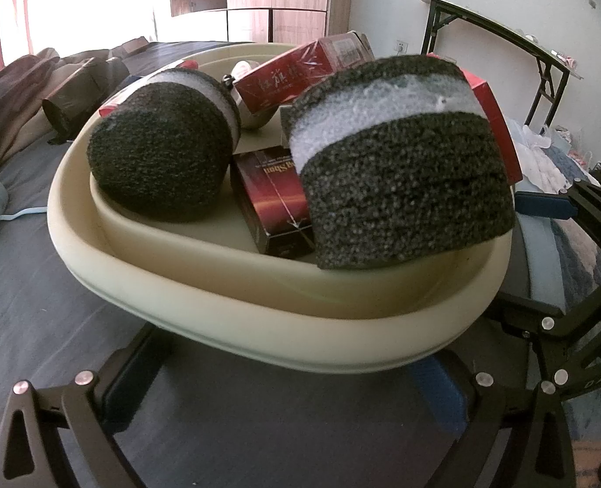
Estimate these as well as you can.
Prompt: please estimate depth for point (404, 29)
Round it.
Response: 4 ft, roughly.

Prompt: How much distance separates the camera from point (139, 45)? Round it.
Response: Depth: 1 ft.

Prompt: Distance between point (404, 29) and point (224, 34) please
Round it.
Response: About 4 ft.

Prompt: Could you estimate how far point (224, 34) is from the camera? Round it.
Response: 5 ft.

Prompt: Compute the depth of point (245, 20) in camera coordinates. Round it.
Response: Point (245, 20) sits about 4 ft away.

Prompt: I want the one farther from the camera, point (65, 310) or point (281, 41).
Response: Point (281, 41) is more distant.

